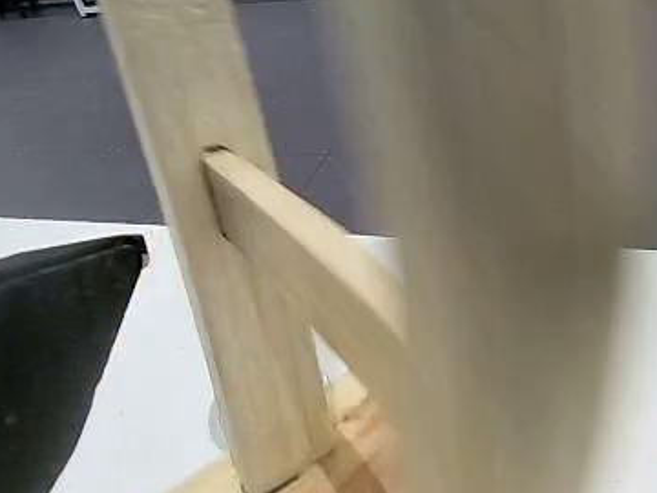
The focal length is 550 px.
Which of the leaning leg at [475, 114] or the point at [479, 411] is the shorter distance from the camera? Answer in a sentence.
Comparing the leaning leg at [475, 114] and the point at [479, 411], the smaller distance from the camera belongs to the leaning leg at [475, 114].
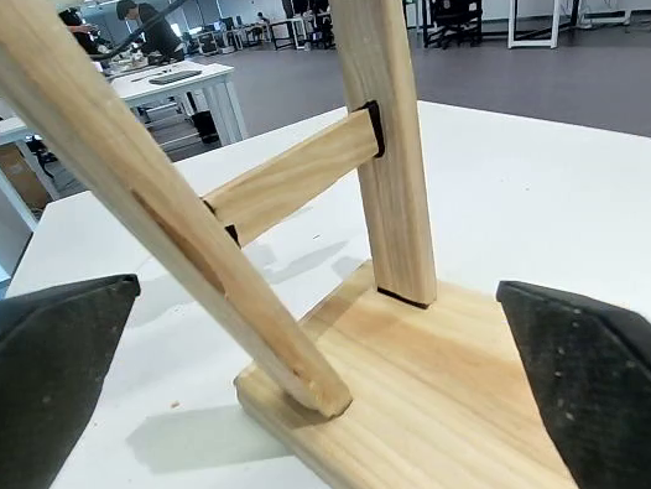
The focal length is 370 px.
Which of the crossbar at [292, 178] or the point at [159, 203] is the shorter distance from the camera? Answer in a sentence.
Comparing the crossbar at [292, 178] and the point at [159, 203], the smaller distance from the camera belongs to the point at [159, 203].
